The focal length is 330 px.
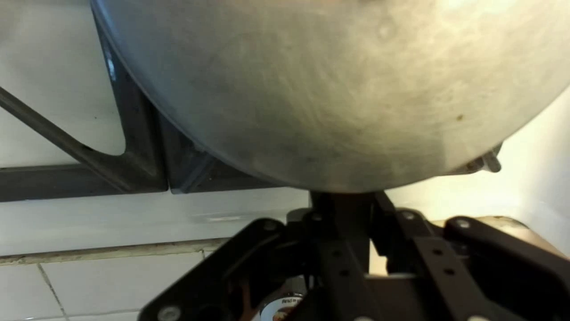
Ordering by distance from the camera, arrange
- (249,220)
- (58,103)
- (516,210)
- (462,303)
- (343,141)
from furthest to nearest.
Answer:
(516,210)
(249,220)
(58,103)
(343,141)
(462,303)

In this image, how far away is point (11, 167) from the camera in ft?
0.67

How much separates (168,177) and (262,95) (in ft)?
0.46

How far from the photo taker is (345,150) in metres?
0.10

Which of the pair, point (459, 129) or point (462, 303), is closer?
point (462, 303)

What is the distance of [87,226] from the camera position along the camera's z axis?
22.2cm

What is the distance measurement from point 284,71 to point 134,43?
0.126 feet

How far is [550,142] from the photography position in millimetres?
236

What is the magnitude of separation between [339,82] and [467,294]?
0.06 meters

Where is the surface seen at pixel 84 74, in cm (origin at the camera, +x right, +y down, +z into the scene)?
(-11.2, -4.9, 18.1)

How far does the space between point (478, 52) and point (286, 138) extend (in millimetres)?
58

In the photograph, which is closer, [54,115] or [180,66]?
[180,66]

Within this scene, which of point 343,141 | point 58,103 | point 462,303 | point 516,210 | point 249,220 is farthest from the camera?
point 516,210

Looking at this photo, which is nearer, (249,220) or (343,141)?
(343,141)

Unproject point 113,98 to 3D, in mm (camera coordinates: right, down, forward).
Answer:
(-100, -37, 189)

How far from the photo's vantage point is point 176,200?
22.2 centimetres

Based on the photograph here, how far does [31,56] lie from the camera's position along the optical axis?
0.17 metres

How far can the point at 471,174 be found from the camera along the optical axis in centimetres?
24.3

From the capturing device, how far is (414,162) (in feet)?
0.36

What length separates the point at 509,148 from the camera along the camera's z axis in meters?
0.23

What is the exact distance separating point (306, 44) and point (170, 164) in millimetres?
143

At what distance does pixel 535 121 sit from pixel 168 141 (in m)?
0.24

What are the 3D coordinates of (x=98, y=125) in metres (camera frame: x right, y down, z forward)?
(-0.113, -0.022, 0.196)
